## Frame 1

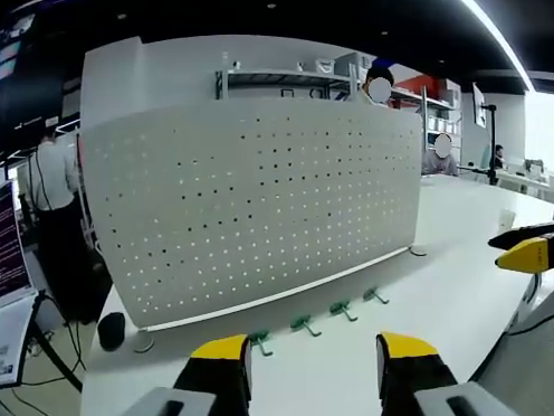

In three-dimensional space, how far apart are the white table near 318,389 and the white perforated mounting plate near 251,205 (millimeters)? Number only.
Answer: 297
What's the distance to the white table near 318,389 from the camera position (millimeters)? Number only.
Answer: 239
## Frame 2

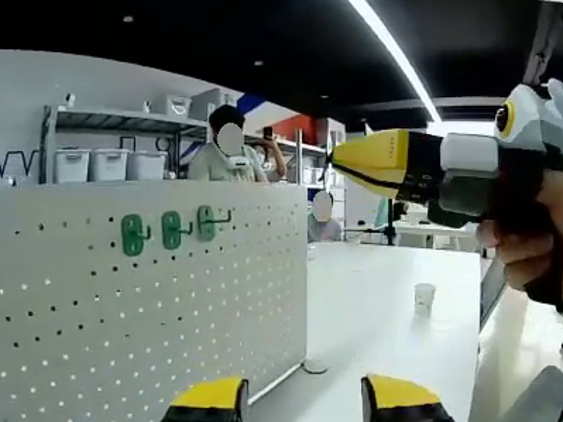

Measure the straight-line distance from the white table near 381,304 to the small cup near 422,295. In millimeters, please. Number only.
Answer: 149
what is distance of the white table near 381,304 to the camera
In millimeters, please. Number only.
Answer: 900
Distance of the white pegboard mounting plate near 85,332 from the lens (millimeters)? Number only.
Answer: 236
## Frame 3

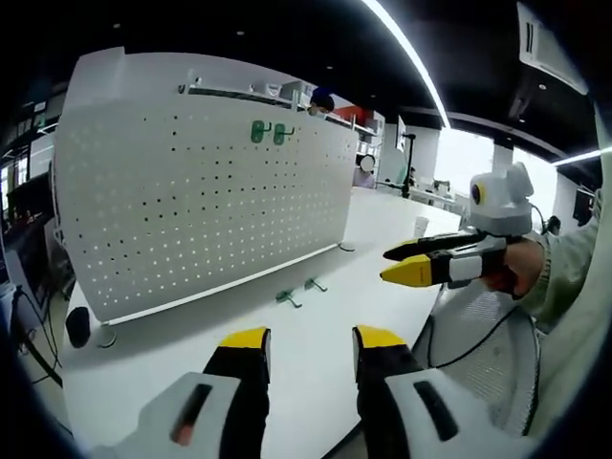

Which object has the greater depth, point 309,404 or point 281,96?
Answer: point 281,96
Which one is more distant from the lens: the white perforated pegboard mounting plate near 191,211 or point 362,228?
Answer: point 362,228
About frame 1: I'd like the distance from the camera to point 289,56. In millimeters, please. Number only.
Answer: 2734
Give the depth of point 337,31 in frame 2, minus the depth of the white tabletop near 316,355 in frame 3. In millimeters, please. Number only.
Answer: 2602
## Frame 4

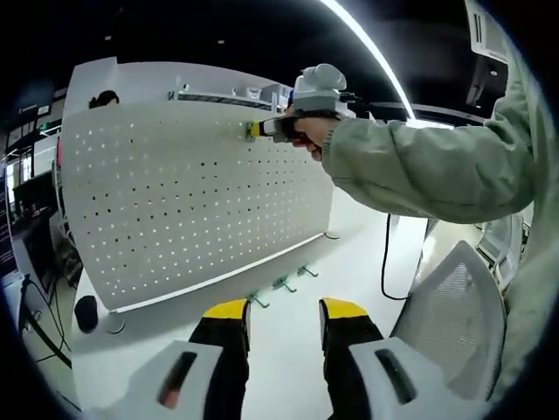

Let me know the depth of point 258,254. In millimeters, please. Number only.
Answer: 456
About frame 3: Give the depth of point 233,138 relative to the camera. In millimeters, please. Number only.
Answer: 302
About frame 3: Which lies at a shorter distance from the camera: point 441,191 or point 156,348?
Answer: point 156,348
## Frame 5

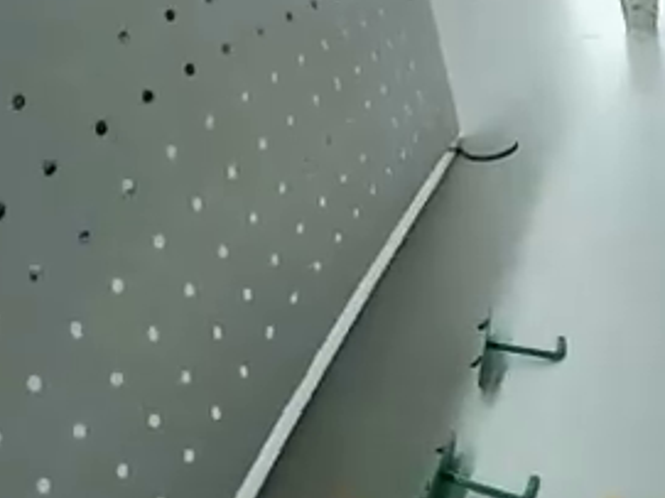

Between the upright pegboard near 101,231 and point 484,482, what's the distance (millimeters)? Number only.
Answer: 184
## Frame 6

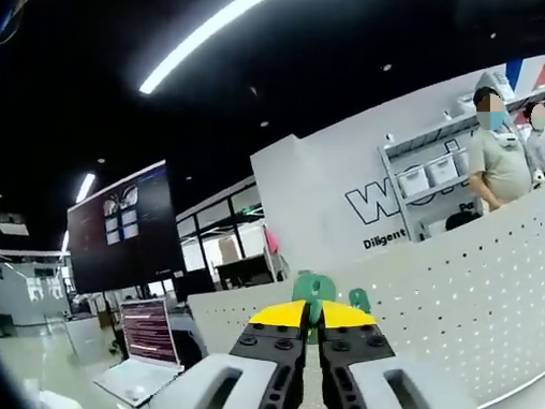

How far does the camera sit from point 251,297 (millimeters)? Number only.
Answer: 368
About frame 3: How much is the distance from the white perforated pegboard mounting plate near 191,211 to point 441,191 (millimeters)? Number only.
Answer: 4130
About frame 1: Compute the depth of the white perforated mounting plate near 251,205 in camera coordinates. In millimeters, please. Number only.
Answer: 389
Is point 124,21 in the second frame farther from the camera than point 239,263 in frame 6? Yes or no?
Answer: No.
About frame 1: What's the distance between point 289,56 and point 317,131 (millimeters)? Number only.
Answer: 3021
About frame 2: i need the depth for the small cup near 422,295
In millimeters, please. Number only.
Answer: 800
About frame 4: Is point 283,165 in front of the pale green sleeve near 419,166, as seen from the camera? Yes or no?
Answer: No.
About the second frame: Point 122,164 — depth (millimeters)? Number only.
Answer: 2079
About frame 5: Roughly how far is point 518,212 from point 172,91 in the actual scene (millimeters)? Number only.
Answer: 251
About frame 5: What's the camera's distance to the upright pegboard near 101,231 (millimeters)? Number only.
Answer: 180
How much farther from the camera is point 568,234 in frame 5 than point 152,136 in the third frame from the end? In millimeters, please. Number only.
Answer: 90
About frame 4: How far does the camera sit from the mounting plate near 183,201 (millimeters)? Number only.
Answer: 292
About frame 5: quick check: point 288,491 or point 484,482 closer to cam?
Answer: point 484,482
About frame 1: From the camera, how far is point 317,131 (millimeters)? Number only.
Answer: 400
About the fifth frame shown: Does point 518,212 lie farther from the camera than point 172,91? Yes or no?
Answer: Yes.
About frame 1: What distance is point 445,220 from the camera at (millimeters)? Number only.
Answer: 743
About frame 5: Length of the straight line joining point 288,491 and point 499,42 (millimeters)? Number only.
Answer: 703
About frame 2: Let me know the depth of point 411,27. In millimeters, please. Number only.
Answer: 2666
